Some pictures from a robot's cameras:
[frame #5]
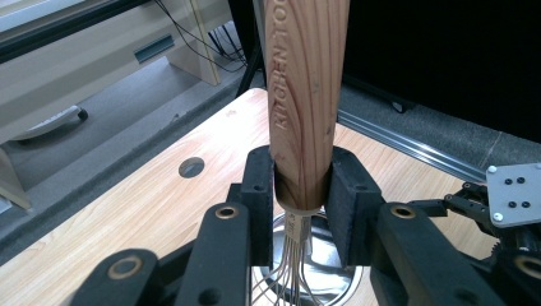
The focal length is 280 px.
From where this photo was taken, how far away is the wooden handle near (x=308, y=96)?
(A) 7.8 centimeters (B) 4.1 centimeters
(A)
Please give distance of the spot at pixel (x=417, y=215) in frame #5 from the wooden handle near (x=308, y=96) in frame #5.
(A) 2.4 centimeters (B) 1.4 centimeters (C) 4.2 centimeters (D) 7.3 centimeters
(C)
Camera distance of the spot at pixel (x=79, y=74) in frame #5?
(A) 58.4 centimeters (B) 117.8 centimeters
(B)
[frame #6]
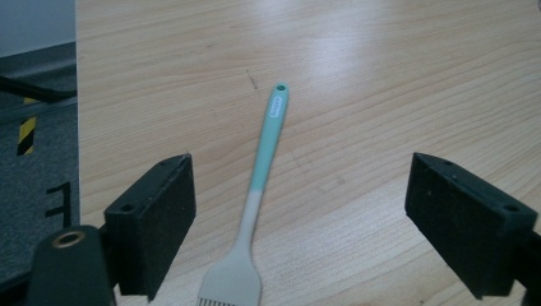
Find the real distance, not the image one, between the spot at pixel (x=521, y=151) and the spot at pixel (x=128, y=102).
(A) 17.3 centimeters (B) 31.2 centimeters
(B)
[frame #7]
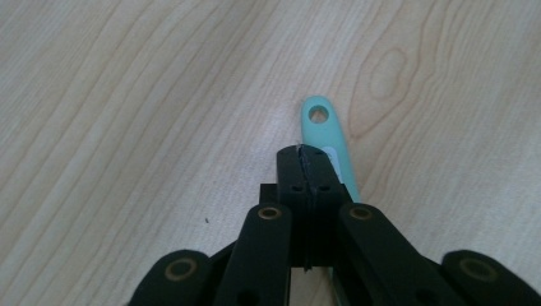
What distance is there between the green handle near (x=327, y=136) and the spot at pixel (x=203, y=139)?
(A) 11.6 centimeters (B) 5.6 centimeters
(B)
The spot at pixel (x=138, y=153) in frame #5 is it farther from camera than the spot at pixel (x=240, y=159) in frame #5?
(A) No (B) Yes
(B)
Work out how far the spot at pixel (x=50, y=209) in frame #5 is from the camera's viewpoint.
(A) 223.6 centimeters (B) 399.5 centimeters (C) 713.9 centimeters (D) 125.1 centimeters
(D)
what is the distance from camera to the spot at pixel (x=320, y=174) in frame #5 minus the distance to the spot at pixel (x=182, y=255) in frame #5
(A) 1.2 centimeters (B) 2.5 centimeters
(B)
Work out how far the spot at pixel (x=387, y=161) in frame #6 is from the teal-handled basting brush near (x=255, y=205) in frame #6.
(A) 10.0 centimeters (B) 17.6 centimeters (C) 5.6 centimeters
(A)
